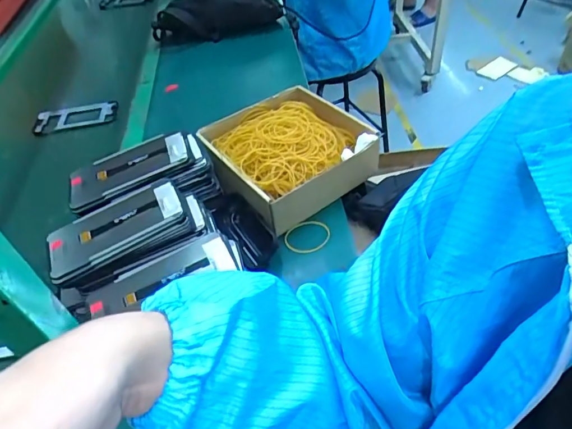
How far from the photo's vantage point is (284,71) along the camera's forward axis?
1120 mm

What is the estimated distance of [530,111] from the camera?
0.796 ft

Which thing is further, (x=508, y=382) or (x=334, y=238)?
(x=334, y=238)

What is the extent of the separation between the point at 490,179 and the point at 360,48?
131.7 centimetres

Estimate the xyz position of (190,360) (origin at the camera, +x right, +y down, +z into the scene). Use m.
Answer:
(-0.050, 0.077, 0.230)

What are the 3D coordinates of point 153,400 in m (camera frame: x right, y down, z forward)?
(-0.069, 0.097, 0.227)

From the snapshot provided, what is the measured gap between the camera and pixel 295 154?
0.576 metres

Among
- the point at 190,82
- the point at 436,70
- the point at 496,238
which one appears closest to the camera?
the point at 496,238

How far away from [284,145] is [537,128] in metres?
0.383

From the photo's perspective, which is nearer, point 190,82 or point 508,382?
point 508,382

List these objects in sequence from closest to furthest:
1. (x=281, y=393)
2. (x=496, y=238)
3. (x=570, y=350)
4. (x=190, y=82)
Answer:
(x=570, y=350) < (x=496, y=238) < (x=281, y=393) < (x=190, y=82)

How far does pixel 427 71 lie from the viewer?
2352 millimetres

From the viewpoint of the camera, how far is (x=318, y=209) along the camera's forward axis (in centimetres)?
60.2

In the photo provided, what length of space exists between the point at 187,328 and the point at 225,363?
35mm

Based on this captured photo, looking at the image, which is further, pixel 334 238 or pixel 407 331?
pixel 334 238

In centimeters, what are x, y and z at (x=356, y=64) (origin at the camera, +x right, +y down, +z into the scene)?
(24.8, -52.3, 152.6)

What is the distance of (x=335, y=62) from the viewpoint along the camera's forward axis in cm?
142.7

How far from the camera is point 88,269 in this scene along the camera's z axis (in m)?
0.469

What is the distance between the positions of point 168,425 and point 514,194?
223mm

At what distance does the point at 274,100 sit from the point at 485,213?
49.2cm

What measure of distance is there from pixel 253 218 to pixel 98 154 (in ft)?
1.716

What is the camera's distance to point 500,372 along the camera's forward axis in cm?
22.8

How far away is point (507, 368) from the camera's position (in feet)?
0.734
